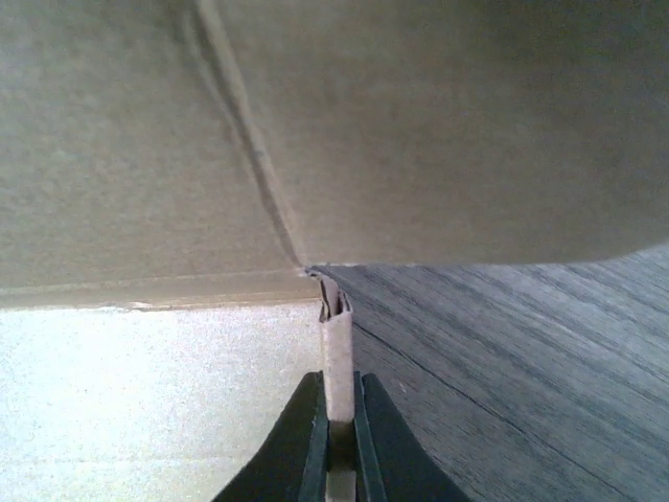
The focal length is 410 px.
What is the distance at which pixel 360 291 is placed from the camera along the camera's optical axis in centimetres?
17.8

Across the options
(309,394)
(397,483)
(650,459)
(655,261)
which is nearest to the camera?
(397,483)

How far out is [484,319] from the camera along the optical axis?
6.62 inches

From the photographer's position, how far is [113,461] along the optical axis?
0.141 meters

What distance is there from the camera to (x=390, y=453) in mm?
60

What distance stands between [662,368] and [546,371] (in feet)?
0.139

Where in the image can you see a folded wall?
(337, 357)

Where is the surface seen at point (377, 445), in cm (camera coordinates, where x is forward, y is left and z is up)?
(6.3, -0.7, -3.0)

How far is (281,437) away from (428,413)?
110mm

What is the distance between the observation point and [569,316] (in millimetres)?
164

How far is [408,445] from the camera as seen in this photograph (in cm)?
6.2

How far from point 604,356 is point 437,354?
6.4 cm

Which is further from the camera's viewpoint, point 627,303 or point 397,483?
point 627,303

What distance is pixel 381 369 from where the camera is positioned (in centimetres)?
16.6

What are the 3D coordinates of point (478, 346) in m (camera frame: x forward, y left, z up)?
(0.165, -0.059, -0.039)

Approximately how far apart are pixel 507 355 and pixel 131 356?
144 millimetres

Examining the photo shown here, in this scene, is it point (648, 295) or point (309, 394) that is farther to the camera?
point (648, 295)

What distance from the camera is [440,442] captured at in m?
0.154
